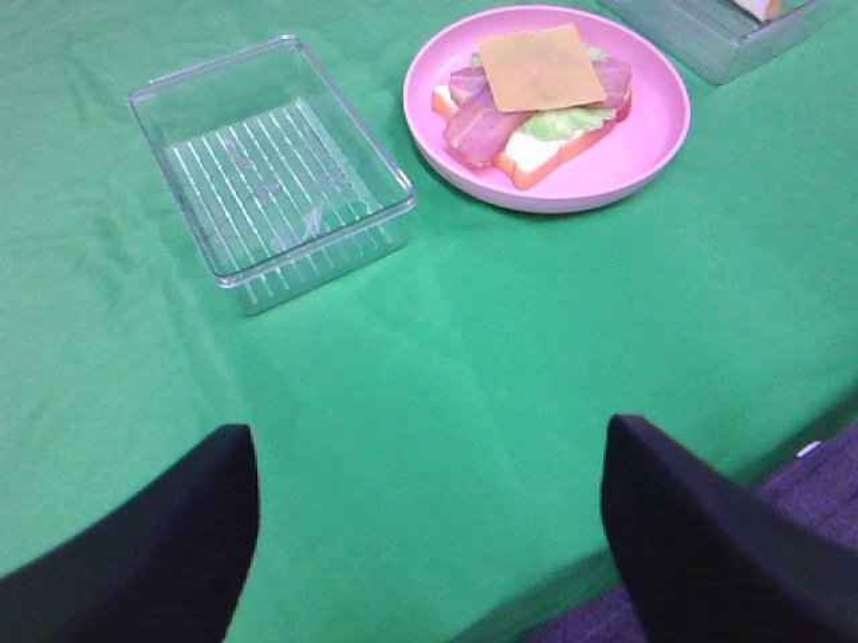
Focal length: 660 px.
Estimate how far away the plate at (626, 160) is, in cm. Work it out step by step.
Real size ≈ 20.8 cm
Edges: (404, 109), (689, 109)
Size in the image = 689 − 404 = 285 px
Depth = focal length × real size / size in the image = 660 × 20.8 / 285 = 48.2 cm
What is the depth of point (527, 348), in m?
0.41
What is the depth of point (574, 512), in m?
0.35
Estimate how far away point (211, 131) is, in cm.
51.6
